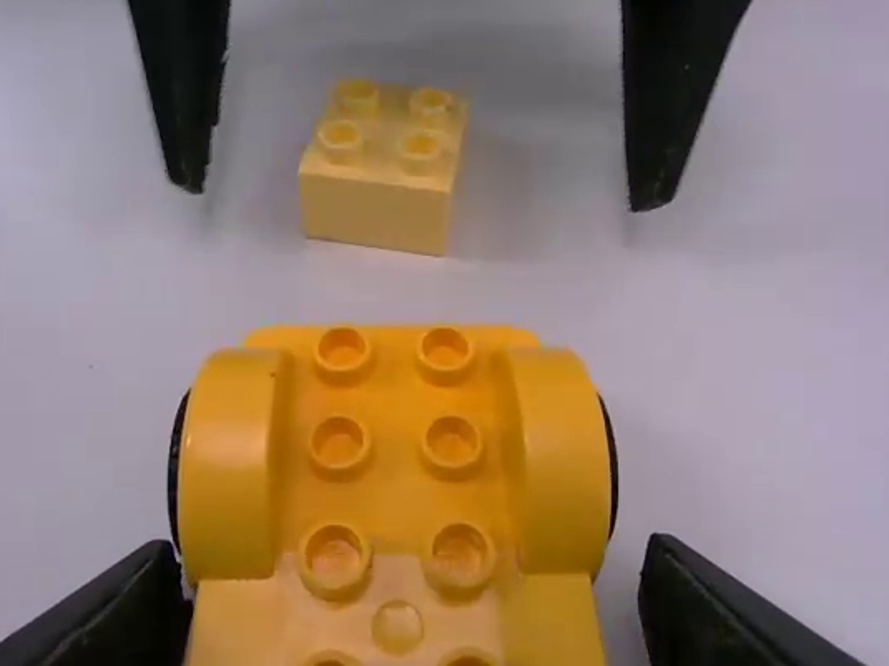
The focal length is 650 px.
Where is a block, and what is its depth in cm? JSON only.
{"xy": [381, 180], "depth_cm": 13.3}
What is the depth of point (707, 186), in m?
0.163
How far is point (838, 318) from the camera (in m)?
0.139
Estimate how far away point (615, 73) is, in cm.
19.3
